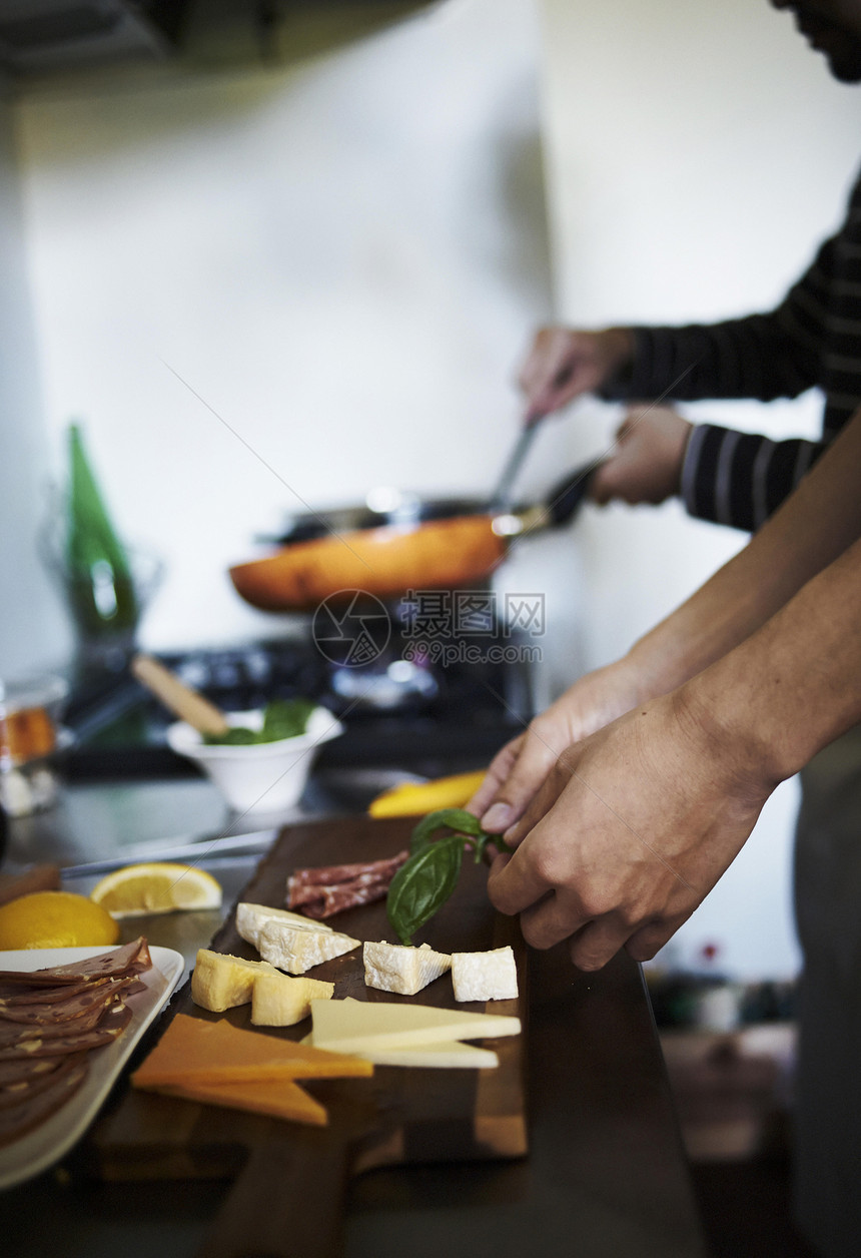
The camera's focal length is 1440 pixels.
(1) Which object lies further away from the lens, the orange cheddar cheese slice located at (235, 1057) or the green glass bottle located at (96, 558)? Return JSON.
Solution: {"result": "green glass bottle"}
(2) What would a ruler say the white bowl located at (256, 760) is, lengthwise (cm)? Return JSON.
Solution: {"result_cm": 13.5}
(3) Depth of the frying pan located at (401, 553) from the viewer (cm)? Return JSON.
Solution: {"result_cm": 113.3}
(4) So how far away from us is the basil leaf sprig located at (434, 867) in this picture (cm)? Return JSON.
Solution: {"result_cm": 81.5}
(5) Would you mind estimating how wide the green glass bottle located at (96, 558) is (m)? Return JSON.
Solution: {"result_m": 0.067}
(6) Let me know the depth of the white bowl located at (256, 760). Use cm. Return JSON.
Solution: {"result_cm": 112.6}
